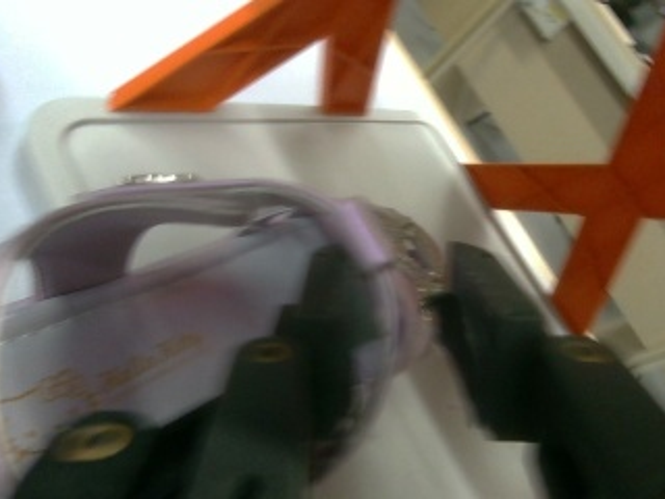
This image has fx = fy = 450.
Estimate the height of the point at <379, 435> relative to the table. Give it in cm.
0.0 cm.
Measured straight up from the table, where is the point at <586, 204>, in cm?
5.4 cm.
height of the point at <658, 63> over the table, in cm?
12.5 cm.
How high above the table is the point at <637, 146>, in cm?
9.5 cm.
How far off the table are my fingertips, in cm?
6.5 cm.
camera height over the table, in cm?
13.7 cm.
